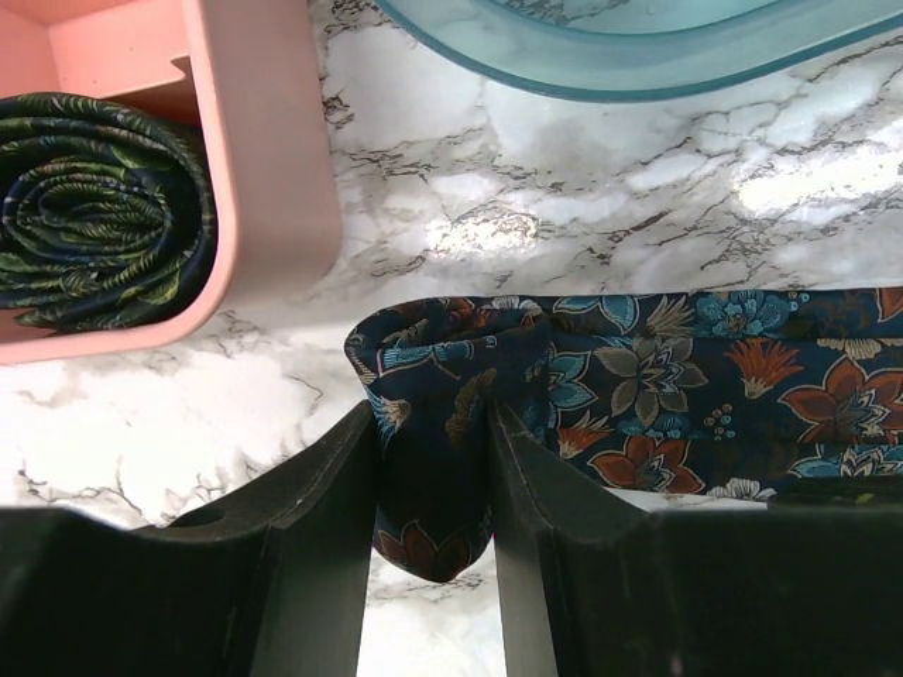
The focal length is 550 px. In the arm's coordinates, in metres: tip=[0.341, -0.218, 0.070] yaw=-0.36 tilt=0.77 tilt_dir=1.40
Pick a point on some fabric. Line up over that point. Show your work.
Fabric: pixel (107, 226)
Where the gripper would land: (431, 414)
Gap right in the image ≈ -0.106 m
Gap up in the image ≈ 0.053 m
Image right, in the arm's axes = (cos(yaw), sin(yaw)) = (cos(-0.36), sin(-0.36)) = (0.936, -0.352)
Image up, in the arm's axes = (-sin(yaw), cos(yaw)) = (0.352, 0.936)
Move = gap right × image right + gap up × image up = -0.106 × (0.936, -0.352) + 0.053 × (0.352, 0.936) = (-0.081, 0.087) m
Goal = tip + move = (0.341, -0.218) + (-0.081, 0.087) = (0.260, -0.131) m
Distance to move = √((-0.081)² + 0.087²) = 0.119 m
Lined up to begin with (within 0.02 m)? 0.119 ≥ 0.02, so no
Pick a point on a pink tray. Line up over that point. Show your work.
Pink tray: pixel (220, 64)
Where the gripper would land: (431, 414)
Gap right in the image ≈ -0.041 m
Gap up in the image ≈ 0.084 m
Image right, in the arm's axes = (cos(yaw), sin(yaw)) = (cos(-0.36), sin(-0.36)) = (0.936, -0.352)
Image up, in the arm's axes = (-sin(yaw), cos(yaw)) = (0.352, 0.936)
Move = gap right × image right + gap up × image up = -0.041 × (0.936, -0.352) + 0.084 × (0.352, 0.936) = (-0.009, 0.093) m
Goal = tip + move = (0.341, -0.218) + (-0.009, 0.093) = (0.332, -0.125) m
Distance to move = √((-0.009)² + 0.093²) = 0.093 m
Lined up to begin with (within 0.02 m)? 0.093 ≥ 0.02, so no
